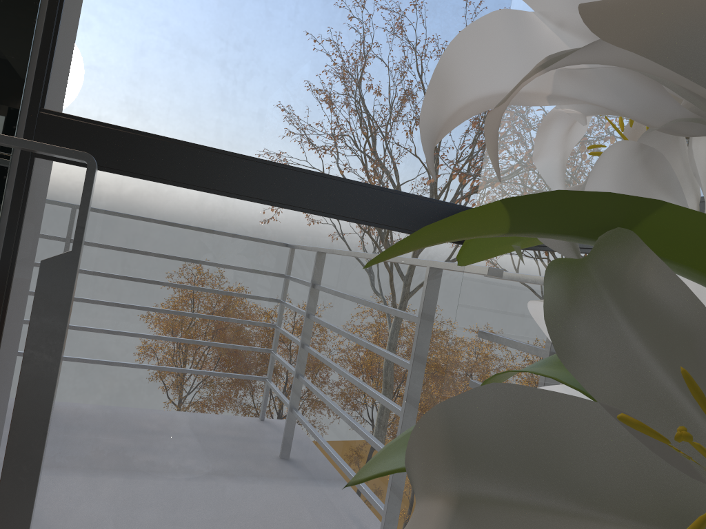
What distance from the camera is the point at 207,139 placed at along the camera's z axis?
145 inches

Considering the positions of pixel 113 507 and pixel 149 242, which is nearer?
pixel 149 242

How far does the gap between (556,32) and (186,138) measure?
11.5ft

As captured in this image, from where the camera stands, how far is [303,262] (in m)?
3.82

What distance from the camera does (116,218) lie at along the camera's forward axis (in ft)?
11.1

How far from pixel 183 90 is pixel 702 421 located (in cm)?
372

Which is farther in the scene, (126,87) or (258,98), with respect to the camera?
(258,98)

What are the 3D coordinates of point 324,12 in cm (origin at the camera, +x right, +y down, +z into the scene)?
(-18, -156, 387)

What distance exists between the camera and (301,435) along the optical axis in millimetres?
6832

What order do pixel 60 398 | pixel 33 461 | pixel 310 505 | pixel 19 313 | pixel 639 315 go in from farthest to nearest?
pixel 310 505 → pixel 19 313 → pixel 60 398 → pixel 33 461 → pixel 639 315

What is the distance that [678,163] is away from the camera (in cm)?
30

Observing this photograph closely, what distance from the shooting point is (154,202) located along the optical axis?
360 centimetres

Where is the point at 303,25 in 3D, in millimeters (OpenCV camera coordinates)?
(-314, -1487, 3894)

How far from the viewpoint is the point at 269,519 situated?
239 inches

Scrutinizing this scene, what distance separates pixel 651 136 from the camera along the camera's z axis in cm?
29

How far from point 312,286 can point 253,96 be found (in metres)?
3.60

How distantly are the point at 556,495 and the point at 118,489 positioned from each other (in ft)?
19.6

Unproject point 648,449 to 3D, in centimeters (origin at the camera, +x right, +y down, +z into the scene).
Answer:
(9, 6, 19)

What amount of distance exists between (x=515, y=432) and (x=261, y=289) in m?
3.62

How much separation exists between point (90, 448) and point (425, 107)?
6239 millimetres

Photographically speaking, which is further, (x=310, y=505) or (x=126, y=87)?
(x=310, y=505)

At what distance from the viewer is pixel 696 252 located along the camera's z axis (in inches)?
8.5

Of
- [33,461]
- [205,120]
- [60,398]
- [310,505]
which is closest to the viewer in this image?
[33,461]
